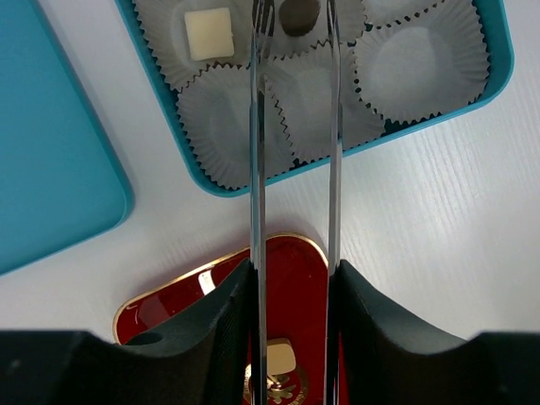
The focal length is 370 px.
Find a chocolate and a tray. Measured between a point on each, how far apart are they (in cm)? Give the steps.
Chocolate: at (298, 10), depth ≈ 21.9 cm
Tray: at (502, 58), depth ≈ 19.6 cm
Difference across the image ≈ 11.6 cm
Depth difference = 21.9 - 19.6 = 2.3 cm
Total distance = √(difference across the image² + depth difference²) = √(11.6² + 2.3²) = 11.8 cm
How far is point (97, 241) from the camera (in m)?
0.276
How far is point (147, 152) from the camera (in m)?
0.259
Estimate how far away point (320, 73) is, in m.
0.239
